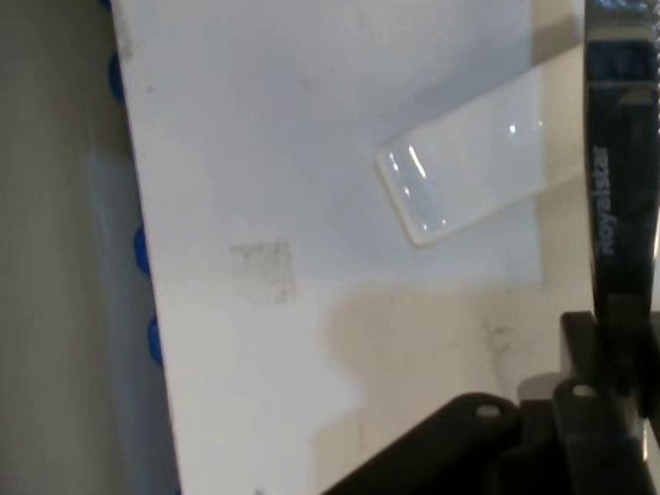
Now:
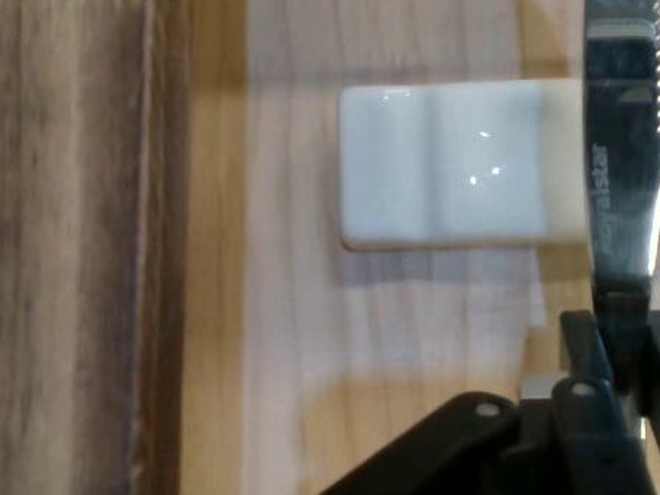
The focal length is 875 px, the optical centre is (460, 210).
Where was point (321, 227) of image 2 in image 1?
out of view
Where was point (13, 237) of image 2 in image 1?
out of view
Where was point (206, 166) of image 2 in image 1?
out of view
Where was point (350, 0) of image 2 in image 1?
out of view
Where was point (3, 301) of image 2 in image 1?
out of view
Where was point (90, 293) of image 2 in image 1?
out of view
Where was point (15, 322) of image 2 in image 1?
out of view
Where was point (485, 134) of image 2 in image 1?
out of view
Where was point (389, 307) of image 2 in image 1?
out of view
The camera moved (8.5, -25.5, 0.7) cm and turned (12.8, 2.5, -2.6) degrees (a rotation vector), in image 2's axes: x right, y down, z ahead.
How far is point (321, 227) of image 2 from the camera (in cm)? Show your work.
Match in image 1: out of view, so can't triangulate
Depth ≈ 25.9 cm
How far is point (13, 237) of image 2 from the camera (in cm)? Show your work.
Match in image 1: out of view, so can't triangulate
Depth ≈ 15.1 cm
